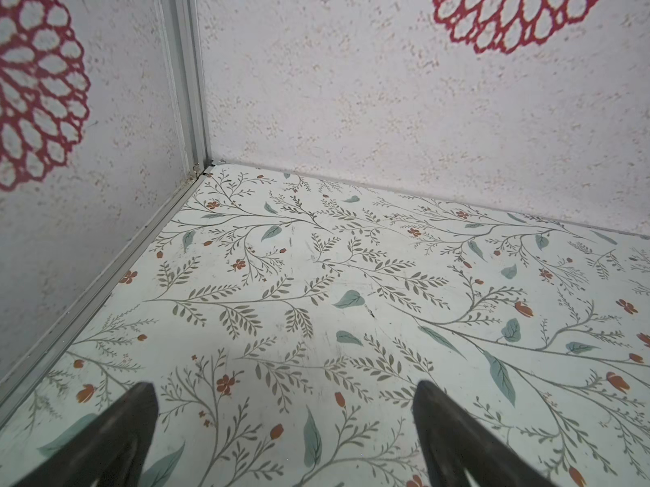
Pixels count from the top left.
The z-distance from the camera to pixel column 319, row 100 is 385 millimetres.
The camera depth at pixel column 159, row 195 is 355 millimetres.
The Euclidean distance from pixel column 307, row 281 to pixel column 18, row 222 measures 252 millimetres.
The depth of pixel column 170, row 423 is 168 millimetres.
Between pixel column 18, row 222 and pixel column 323, row 85, the lens is nearest to pixel column 18, row 222.
